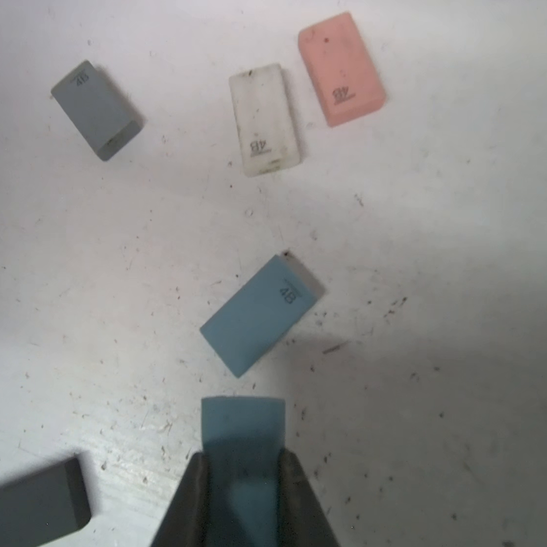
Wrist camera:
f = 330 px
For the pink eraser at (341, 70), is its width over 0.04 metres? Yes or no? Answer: No.
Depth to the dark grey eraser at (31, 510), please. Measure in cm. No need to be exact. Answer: 13 centimetres.
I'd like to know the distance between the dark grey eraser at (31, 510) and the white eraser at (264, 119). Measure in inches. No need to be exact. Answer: 7 inches.
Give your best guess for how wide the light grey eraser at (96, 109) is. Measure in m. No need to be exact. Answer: 0.03 metres.
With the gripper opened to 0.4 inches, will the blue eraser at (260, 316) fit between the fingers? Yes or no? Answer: No.
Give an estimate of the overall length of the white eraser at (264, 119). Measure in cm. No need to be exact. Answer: 5 centimetres.
